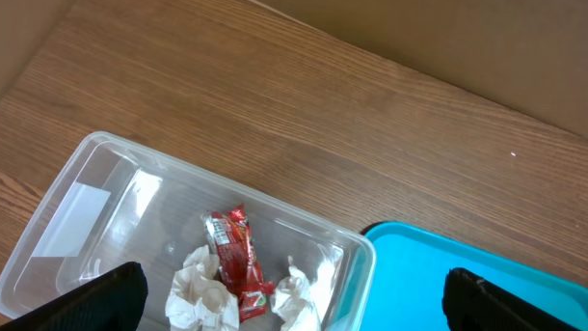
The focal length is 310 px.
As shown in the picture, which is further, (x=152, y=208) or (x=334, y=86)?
(x=334, y=86)

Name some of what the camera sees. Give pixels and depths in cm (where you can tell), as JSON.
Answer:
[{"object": "red wrapper", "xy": [239, 260], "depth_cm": 35.3}, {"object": "clear tub", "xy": [73, 178]}]

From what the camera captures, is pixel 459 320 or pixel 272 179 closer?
pixel 459 320

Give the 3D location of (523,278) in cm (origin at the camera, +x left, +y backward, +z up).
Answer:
(-28.3, -37.8, -13.9)

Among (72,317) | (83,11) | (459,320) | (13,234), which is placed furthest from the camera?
(83,11)

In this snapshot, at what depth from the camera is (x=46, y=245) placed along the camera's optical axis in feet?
1.026

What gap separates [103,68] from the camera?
0.460 m

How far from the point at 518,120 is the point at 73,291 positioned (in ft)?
1.736

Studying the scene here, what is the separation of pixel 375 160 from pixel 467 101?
6.45 inches

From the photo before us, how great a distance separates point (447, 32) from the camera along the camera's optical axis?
1.238 ft

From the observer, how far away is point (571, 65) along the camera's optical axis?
1.119 ft

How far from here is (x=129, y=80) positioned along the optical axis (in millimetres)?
455

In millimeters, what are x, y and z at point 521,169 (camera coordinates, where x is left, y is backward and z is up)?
(-310, -420, -5)

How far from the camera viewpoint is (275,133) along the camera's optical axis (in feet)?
1.424

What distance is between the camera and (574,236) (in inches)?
15.60

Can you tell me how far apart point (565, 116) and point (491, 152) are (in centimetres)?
10.4

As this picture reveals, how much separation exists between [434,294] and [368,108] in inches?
10.08

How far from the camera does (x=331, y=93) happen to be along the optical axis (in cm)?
45.0
